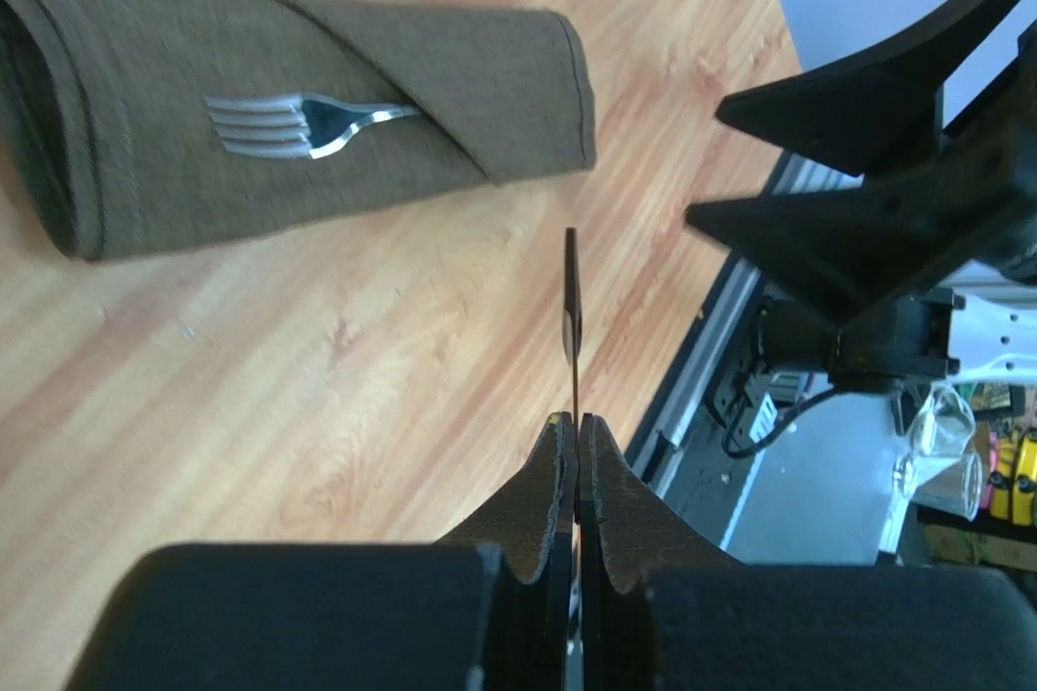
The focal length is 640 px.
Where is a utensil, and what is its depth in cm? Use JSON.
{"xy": [287, 127], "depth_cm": 24.4}
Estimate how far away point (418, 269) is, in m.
0.31
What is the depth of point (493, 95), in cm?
30.6
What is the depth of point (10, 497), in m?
0.20
